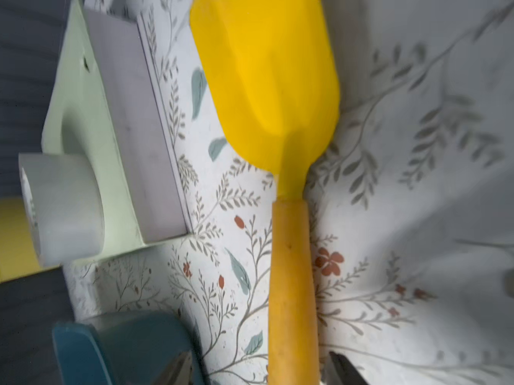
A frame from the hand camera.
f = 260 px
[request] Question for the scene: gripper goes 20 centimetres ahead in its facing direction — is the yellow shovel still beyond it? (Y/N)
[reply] N
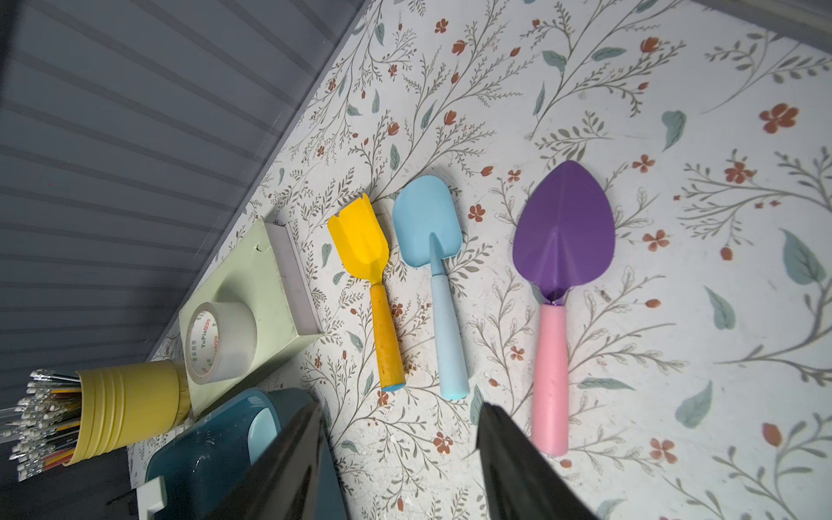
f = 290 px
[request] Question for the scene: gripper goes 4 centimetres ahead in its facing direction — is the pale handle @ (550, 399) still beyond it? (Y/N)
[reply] Y
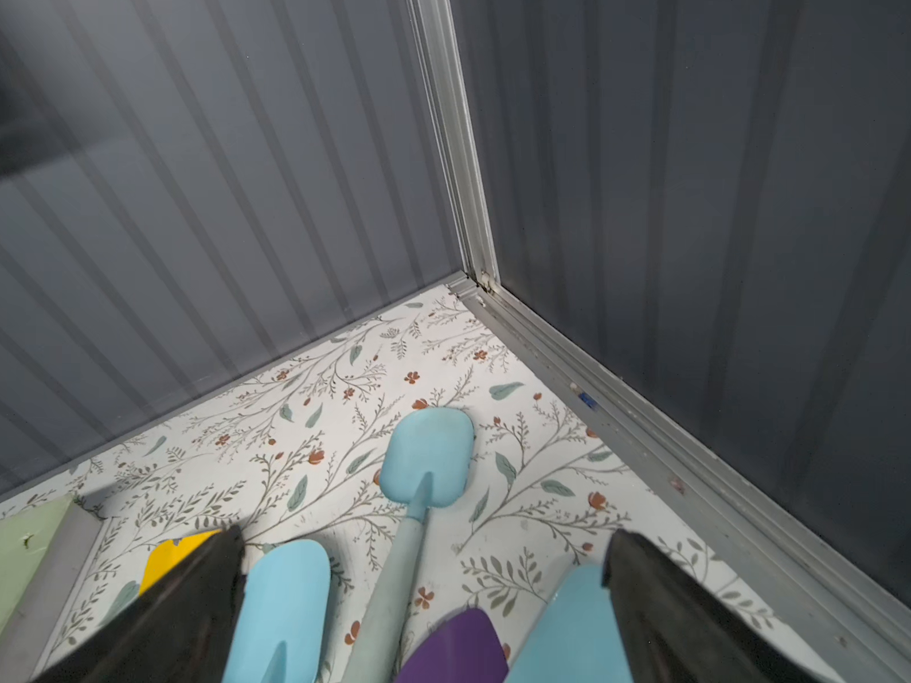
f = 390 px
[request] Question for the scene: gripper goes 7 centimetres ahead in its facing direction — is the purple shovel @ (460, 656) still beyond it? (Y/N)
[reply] N
